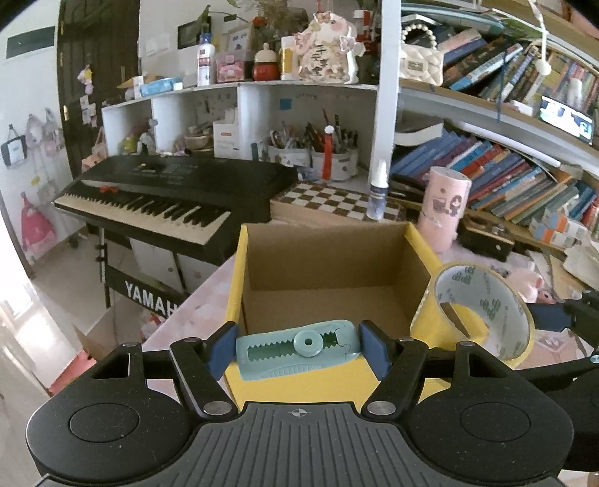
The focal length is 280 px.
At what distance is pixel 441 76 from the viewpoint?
452 mm

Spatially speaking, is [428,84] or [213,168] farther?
[213,168]

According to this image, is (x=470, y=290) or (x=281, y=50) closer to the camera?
(x=470, y=290)

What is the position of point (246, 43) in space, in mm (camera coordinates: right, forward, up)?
(-180, 711, 710)

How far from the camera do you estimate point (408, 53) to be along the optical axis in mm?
446

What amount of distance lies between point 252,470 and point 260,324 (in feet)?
1.113

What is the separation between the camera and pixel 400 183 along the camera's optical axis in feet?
2.125

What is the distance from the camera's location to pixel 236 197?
61.9 centimetres

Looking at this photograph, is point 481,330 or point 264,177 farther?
point 264,177

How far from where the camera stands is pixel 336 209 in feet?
1.869

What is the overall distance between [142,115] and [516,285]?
1.511 metres

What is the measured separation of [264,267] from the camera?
399 mm

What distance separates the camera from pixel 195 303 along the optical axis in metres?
0.400

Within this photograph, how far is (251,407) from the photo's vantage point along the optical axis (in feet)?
0.197

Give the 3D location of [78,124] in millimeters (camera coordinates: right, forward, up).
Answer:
(-1635, 1374, 975)

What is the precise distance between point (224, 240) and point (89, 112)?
68.56 inches

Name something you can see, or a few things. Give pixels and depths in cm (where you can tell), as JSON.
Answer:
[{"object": "shelves", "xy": [487, 109]}, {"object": "chessboard", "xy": [333, 200], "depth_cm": 60.1}, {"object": "spray bottle", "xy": [377, 191], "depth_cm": 50.1}, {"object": "black keyboard", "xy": [165, 199], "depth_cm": 66.7}, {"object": "open yellow cardboard box", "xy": [326, 270], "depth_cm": 41.0}]
